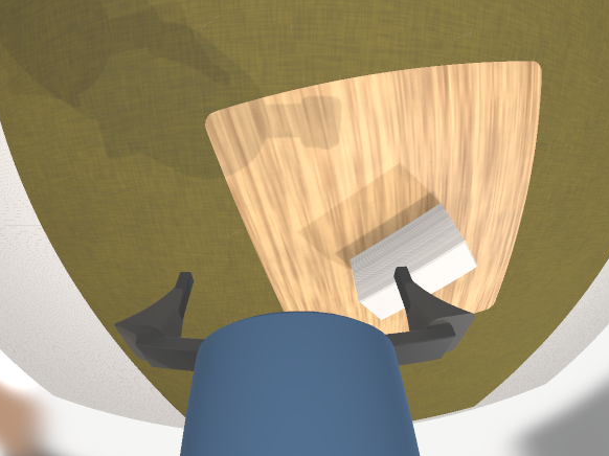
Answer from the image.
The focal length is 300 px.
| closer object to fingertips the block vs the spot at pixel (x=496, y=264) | the block |
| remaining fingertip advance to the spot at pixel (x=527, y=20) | 9.4 cm |
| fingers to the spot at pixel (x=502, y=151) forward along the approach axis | 9.7 cm |
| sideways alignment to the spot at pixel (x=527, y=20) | 17.7 cm right |
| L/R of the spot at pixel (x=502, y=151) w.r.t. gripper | right |
